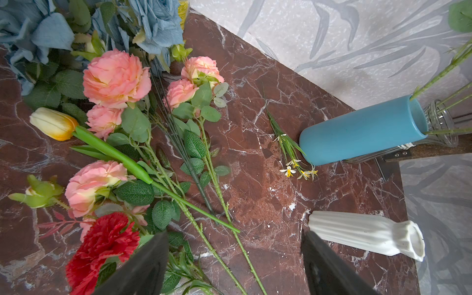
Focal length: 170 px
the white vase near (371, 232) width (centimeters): 5.8
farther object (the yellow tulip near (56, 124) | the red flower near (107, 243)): yellow tulip
